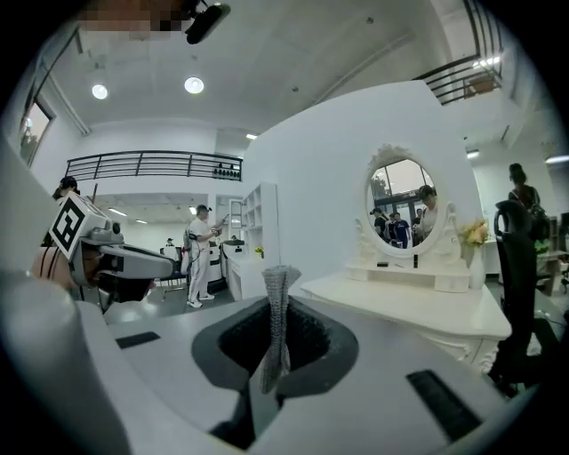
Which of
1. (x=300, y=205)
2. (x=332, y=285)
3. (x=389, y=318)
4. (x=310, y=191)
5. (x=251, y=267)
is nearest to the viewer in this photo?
(x=389, y=318)

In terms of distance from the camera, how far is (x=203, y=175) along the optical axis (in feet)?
9.960

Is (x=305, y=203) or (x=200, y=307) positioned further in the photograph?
(x=200, y=307)

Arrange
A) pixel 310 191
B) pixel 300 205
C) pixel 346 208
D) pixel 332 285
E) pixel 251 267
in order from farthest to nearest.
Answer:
1. pixel 251 267
2. pixel 300 205
3. pixel 310 191
4. pixel 346 208
5. pixel 332 285

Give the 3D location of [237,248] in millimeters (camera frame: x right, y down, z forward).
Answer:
(-915, 394, 2634)

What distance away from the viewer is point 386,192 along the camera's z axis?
71.9 cm

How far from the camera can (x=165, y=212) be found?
3.487 meters

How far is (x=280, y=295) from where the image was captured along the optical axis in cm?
9.6

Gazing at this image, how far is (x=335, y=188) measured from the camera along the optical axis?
1035 mm

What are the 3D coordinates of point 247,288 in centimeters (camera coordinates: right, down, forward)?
(-44.6, 75.4, 159.0)

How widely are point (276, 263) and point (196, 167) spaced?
10.509 feet

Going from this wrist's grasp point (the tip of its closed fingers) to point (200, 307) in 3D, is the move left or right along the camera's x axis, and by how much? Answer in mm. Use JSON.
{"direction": "left", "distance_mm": 1244}

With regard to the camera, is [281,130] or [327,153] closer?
[327,153]

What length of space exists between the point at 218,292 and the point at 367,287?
8.351 ft

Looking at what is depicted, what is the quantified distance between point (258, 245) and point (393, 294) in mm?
1961

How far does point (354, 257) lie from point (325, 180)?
0.685 metres

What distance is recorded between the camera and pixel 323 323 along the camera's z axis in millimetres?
64

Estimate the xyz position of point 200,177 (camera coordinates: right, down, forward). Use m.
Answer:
(-2.030, -1.281, 2.883)

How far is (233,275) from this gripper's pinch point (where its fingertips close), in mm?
2102

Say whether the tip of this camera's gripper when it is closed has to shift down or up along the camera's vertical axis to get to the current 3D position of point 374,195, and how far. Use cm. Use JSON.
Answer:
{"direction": "up", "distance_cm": 28.2}

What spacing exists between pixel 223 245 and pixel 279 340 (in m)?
2.899

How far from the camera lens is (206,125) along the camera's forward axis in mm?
3177

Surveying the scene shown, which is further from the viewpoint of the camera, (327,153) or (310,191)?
(310,191)

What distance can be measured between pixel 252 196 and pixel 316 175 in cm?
119.7

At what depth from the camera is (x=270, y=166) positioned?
198.3 centimetres

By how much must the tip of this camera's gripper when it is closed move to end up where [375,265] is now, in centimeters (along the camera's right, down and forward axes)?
(57.7, 17.0, 60.5)

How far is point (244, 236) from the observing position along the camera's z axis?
2.459 meters
